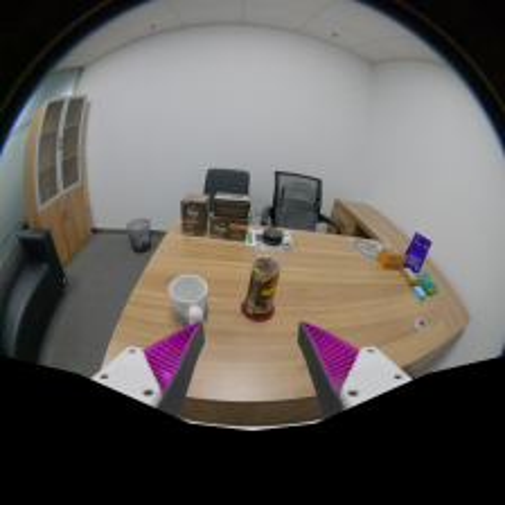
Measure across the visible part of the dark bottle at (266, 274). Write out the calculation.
Real span ≈ 5.2 cm
Edge pixels: (253, 272), (278, 276)
Span in the image = √((278 − 253)² + (276 − 272)²) = 25 px
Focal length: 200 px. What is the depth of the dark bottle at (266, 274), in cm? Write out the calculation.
Depth = focal length × real span ÷ span in the image = 200 × 5.2 ÷ 25 = 41.6 cm
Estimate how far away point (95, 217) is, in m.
1.894
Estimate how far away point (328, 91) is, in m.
1.353
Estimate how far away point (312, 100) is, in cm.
142.5
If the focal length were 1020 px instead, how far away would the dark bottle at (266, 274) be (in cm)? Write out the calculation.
Depth = focal length × real span ÷ span in the image = 1020 × 5.2 ÷ 25 = 212.2 cm
